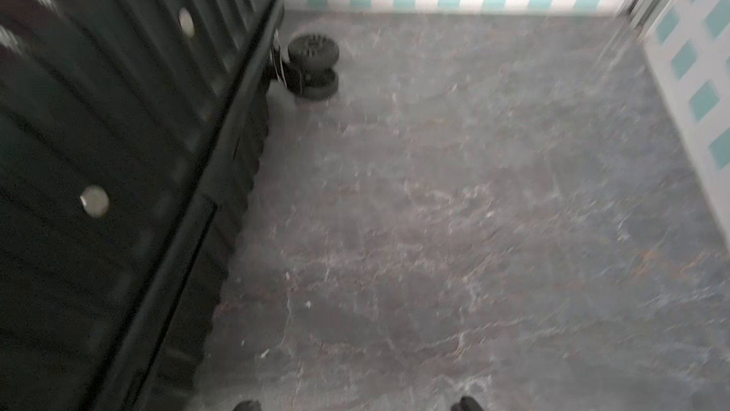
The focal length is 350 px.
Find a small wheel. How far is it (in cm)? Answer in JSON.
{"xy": [313, 50], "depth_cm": 37.0}
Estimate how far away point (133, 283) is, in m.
0.172
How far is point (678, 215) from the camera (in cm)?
31.5
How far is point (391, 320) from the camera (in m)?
0.278
